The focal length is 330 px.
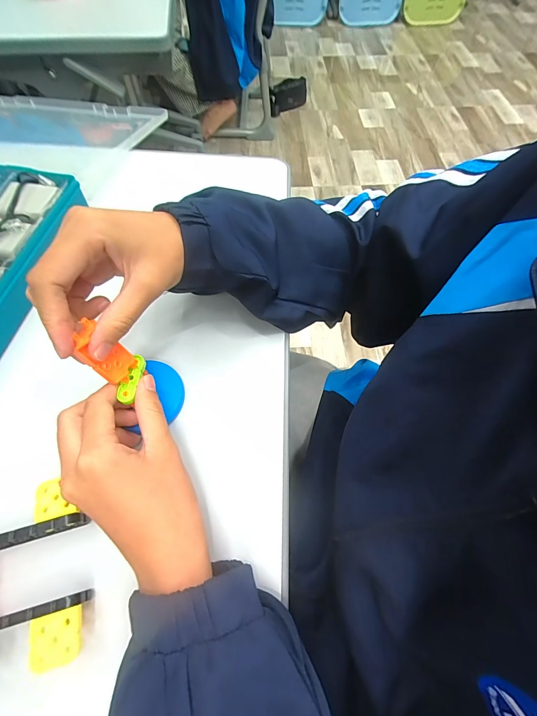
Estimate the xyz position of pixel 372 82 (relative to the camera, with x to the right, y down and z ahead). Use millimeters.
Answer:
(564, -1493, 1792)

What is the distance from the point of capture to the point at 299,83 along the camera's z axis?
5.139ft

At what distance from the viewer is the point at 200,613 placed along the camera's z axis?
16.8cm

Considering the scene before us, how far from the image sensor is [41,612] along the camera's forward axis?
189 mm

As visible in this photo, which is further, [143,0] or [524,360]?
[143,0]

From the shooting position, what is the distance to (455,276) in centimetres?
24.2

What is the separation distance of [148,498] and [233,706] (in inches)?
4.05

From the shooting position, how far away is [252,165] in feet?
1.453

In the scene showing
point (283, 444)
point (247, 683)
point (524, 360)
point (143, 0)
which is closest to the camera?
point (247, 683)

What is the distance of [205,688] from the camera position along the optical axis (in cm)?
15.3

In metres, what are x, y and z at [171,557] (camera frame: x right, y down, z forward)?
(-0.054, 0.111, 0.184)

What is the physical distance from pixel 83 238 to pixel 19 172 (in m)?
0.253

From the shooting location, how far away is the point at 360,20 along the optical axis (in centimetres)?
204.3

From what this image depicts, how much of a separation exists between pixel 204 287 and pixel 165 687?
239 millimetres

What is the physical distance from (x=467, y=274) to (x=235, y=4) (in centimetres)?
135.5

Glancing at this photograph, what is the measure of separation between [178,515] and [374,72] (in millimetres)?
2446

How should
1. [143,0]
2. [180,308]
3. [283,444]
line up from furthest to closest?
[143,0], [180,308], [283,444]

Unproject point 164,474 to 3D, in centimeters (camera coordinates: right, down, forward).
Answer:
(-6.4, 7.1, 20.2)

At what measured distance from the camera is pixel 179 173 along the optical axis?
459mm

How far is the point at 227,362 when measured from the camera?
30.1 cm

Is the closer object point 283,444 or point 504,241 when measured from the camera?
point 504,241

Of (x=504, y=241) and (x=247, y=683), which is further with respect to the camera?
(x=504, y=241)

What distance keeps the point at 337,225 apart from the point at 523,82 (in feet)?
8.179
